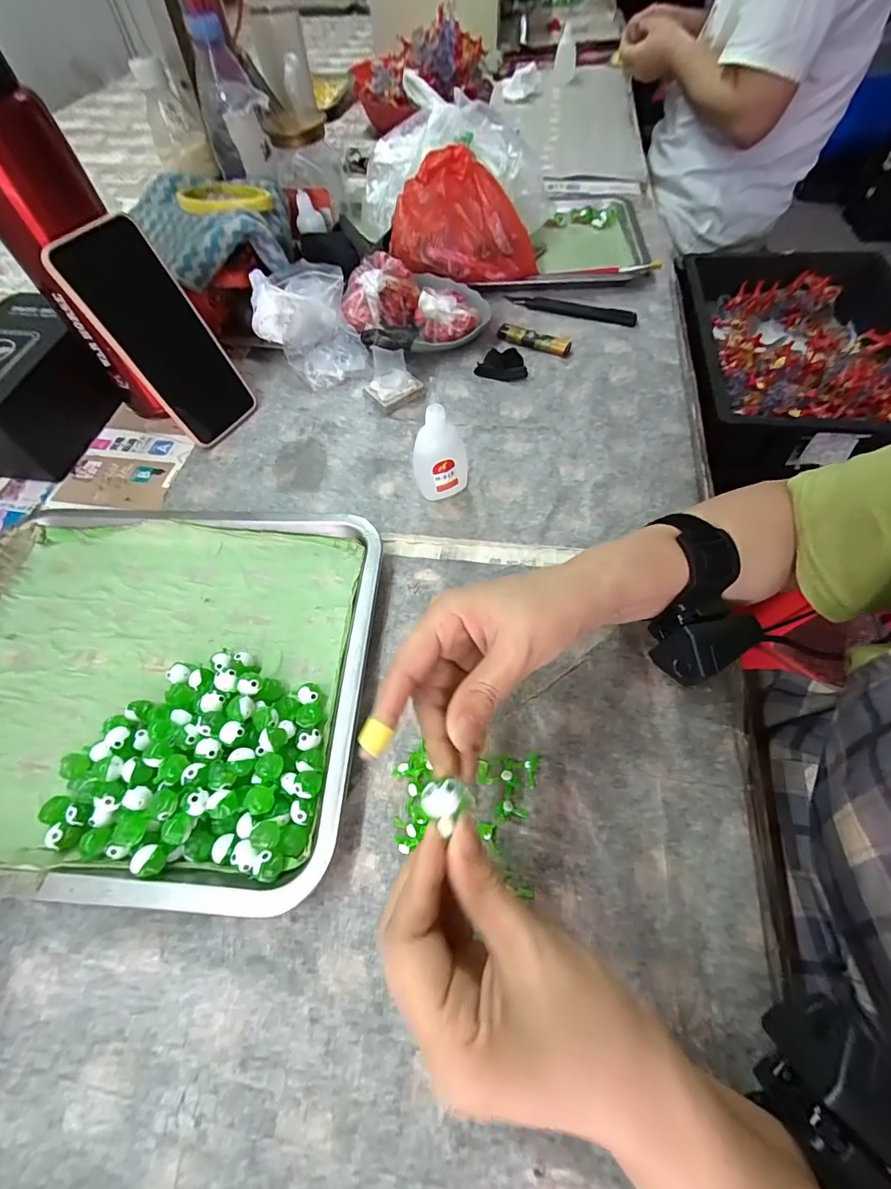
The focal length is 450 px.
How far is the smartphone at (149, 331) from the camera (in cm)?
38.6
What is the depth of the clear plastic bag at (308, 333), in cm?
46.5
